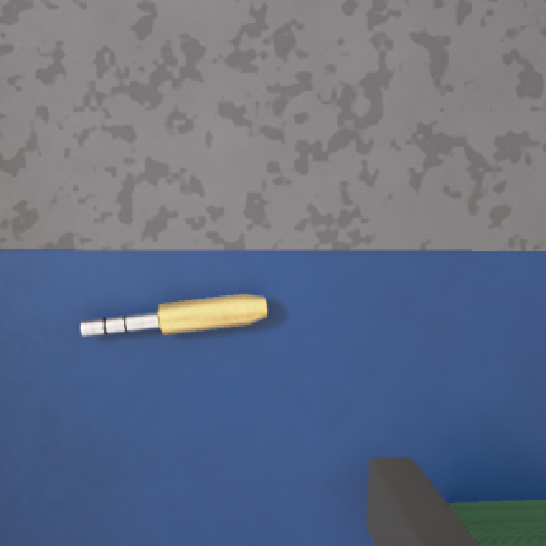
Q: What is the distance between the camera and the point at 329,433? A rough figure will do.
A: 0.24 meters
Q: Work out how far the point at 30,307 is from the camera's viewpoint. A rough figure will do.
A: 0.22 meters
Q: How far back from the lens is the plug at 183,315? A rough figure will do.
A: 0.21 meters
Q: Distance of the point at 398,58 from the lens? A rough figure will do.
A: 0.22 meters
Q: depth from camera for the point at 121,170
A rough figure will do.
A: 0.22 meters
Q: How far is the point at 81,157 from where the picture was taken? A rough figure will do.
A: 0.21 meters
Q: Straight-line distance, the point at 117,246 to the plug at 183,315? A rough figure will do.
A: 0.04 meters
